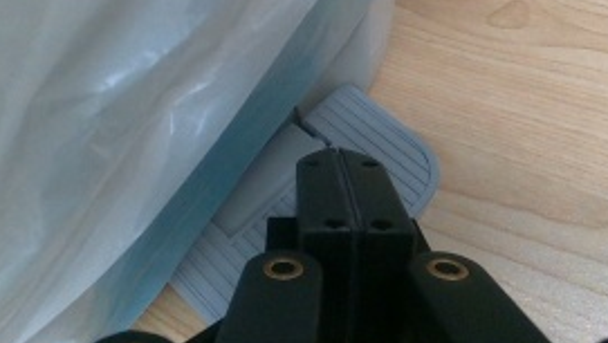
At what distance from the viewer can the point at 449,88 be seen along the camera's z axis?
5.84 inches

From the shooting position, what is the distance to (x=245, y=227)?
11.4cm

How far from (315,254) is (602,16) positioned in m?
0.135

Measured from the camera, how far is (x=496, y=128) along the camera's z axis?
13.8cm

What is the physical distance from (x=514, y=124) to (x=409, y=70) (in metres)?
0.035

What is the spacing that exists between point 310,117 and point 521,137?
0.058 metres

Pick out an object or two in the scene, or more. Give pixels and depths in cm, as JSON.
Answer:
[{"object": "grey ribbed pedal", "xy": [393, 144], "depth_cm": 13.1}]

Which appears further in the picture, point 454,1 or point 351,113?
point 454,1

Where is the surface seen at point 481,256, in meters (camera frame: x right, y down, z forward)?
(0.043, 0.021, 0.120)

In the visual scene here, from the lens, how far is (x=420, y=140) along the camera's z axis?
13.1 cm

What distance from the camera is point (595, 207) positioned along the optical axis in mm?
123

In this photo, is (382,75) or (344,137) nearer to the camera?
(344,137)

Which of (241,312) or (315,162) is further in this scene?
(315,162)

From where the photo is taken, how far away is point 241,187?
4.84 inches

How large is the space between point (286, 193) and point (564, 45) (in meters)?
0.102

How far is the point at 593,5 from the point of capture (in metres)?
0.159

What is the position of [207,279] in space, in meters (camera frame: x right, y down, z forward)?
(-0.021, 0.023, 0.104)

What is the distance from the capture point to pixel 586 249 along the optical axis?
117 millimetres
